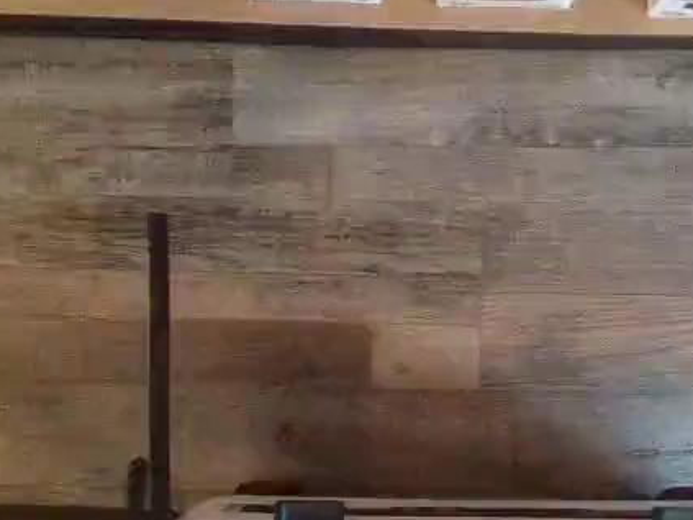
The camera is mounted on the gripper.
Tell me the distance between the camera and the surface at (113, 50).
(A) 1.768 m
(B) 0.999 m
(B)
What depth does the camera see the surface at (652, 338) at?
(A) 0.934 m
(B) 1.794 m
(A)
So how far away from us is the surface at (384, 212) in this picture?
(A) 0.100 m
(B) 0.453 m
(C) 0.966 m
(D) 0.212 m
(C)
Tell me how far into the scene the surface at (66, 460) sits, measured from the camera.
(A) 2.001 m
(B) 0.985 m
(B)
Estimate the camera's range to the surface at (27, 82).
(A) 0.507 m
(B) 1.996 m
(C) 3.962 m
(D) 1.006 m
(D)
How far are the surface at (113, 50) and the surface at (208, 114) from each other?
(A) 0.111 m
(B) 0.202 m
(A)
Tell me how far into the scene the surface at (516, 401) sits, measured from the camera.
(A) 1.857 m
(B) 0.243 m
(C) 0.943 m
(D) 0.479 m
(C)
